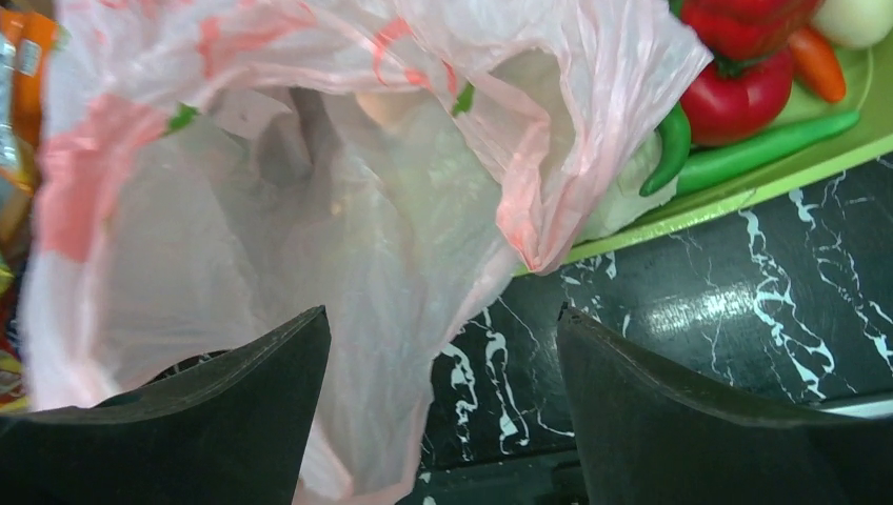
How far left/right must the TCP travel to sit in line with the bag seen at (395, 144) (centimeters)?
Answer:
left 3 centimeters
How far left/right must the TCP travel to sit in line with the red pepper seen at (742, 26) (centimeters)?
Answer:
right 15 centimeters
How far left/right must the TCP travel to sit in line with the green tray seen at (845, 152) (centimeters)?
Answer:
right 23 centimeters
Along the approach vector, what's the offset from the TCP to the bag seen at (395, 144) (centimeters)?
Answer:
18 centimeters
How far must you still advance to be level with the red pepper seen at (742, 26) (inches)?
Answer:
6 inches
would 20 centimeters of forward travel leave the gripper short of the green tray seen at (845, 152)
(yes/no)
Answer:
no
